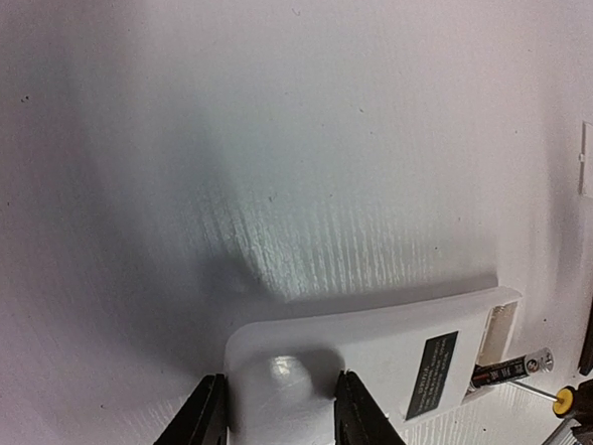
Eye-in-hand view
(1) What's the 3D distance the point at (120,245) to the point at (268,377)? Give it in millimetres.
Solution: About 53 mm.
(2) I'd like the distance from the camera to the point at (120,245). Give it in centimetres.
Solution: About 8.2 cm.
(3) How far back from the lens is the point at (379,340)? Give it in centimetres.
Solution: About 9.8 cm.
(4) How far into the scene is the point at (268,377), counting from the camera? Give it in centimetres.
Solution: About 8.6 cm.
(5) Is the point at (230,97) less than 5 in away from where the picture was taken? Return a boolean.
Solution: True
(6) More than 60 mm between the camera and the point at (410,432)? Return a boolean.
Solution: True
